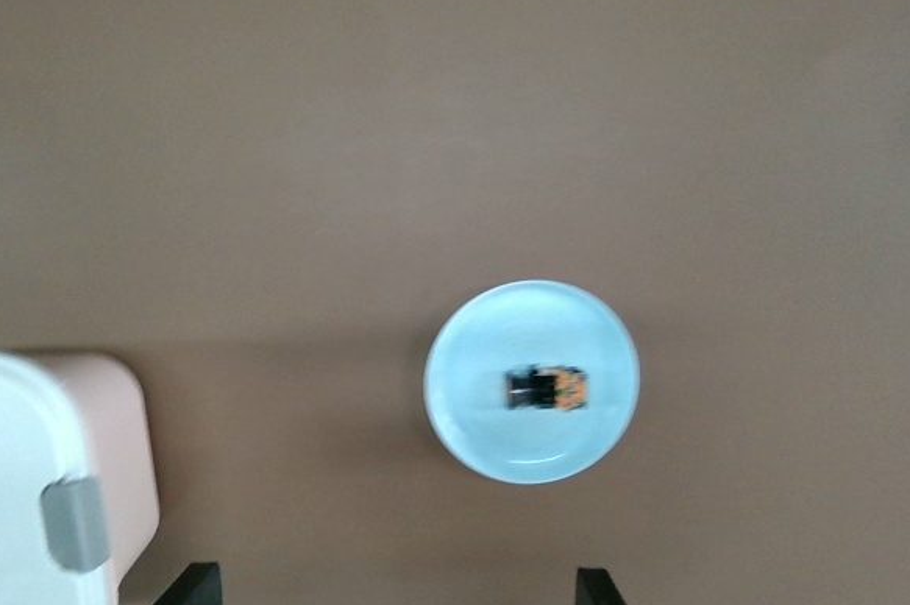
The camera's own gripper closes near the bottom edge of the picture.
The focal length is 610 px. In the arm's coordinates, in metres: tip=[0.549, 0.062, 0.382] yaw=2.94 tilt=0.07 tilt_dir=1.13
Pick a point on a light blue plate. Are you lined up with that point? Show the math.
Light blue plate: pixel (536, 321)
Going straight down, the gripper lands at: (434, 353)
Gap right in the picture ≈ 0.090 m
Gap up in the picture ≈ 0.024 m
Picture right, in the arm's axes = (cos(yaw), sin(yaw)) = (cos(2.94), sin(2.94)) = (-0.980, 0.200)
Picture up, in the arm's axes = (-sin(yaw), cos(yaw)) = (-0.200, -0.980)
Move = gap right × picture right + gap up × picture up = 0.090 × (-0.980, 0.200) + 0.024 × (-0.200, -0.980) = (-0.093, -0.006) m
Target = tip + move = (0.549, 0.062) + (-0.093, -0.006) = (0.456, 0.056) m
Length of the move = √((-0.093)² + (-0.006)²) = 0.093 m
Lined up (within 0.02 m)? 0.093 ≥ 0.02, so no
